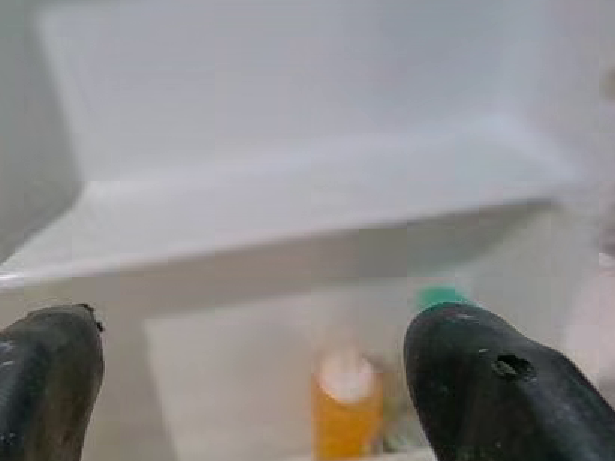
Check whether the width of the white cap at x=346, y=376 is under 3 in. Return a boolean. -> true
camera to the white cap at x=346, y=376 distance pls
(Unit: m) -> 0.455 m
